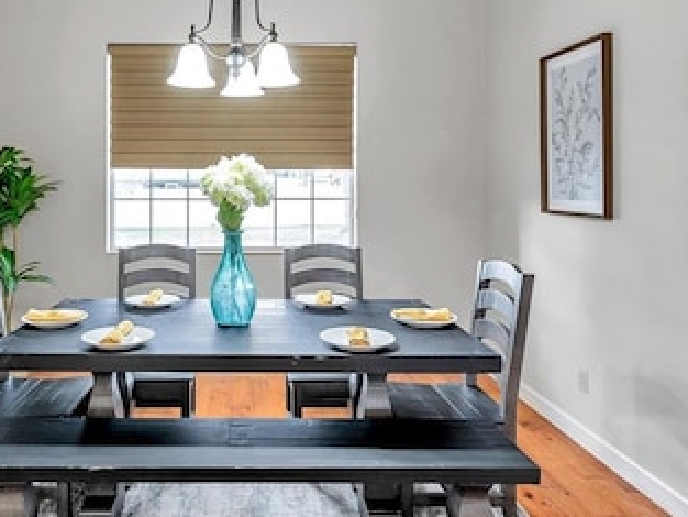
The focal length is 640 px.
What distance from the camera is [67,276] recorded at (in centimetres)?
413

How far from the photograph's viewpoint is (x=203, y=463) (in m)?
1.96

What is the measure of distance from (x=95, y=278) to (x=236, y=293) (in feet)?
6.98

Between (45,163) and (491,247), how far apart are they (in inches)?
119

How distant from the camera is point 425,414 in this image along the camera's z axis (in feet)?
8.38

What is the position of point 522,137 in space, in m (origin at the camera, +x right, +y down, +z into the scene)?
(1.02, -0.73, 3.98)

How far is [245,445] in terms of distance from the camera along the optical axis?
210 cm

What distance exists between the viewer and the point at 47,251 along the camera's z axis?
4087 mm

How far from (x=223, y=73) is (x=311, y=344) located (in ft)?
8.17

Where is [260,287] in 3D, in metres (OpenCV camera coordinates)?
(-0.59, 0.18, 4.40)

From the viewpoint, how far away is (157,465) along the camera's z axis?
75.4 inches

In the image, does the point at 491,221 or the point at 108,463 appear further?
the point at 491,221

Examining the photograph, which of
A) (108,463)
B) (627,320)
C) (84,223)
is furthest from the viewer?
(84,223)

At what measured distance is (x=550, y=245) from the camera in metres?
3.72

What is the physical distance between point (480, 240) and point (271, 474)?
2.94 meters

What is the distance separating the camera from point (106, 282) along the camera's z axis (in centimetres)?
417

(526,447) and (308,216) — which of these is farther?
(308,216)

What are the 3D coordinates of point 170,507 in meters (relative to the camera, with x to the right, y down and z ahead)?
(-0.70, 0.97, 2.61)

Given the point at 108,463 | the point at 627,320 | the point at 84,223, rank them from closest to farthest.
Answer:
the point at 108,463
the point at 627,320
the point at 84,223

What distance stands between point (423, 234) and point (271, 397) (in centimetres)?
151

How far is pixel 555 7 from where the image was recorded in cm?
349

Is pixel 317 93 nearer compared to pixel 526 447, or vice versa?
pixel 526 447

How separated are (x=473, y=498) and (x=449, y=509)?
0.50 ft
